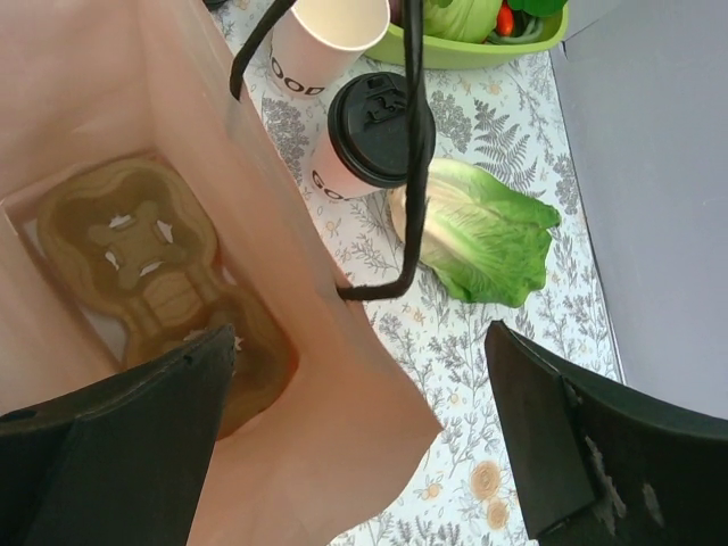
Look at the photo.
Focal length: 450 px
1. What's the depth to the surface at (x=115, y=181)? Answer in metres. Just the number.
0.329
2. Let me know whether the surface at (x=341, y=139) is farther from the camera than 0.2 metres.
yes
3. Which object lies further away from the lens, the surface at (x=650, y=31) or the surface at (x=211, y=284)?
surface at (x=650, y=31)
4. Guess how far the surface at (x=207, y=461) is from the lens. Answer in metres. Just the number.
0.125
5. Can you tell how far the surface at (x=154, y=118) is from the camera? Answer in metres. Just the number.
0.298
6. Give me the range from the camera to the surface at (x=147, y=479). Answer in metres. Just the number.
0.091
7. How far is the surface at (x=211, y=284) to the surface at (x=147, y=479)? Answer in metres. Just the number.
0.274
